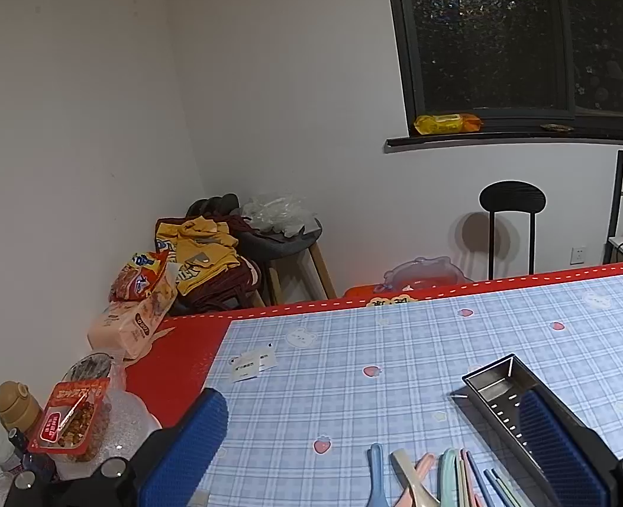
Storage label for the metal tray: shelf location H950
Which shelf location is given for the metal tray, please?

The shelf location for the metal tray is H950.

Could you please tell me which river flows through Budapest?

The Danube

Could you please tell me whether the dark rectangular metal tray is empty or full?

It is empty

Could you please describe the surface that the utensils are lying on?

A light blue checked tablecloth

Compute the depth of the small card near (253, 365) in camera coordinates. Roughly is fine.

66 centimeters or so.

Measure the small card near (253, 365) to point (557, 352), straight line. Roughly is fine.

approx 55 centimeters

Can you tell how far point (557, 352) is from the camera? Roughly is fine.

Maybe 49 centimeters.

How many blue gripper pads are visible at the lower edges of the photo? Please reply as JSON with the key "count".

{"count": 2}

